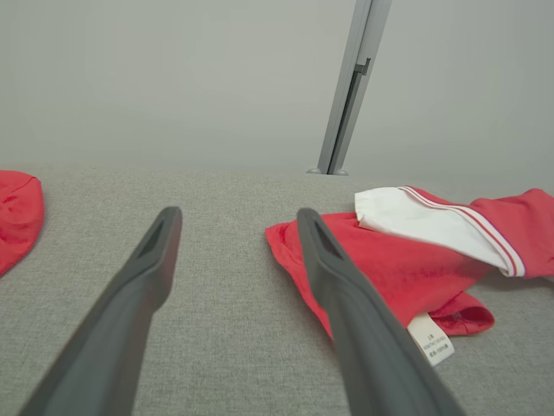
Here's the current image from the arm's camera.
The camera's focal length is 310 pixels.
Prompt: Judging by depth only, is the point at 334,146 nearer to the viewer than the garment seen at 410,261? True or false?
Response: False.

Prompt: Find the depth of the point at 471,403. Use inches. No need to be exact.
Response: 8 inches.

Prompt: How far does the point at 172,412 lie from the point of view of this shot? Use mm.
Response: 164 millimetres.

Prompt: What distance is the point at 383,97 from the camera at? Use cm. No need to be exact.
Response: 69 centimetres.

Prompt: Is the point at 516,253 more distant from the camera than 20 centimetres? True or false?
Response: True.

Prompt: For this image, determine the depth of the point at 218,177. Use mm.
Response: 399 millimetres.

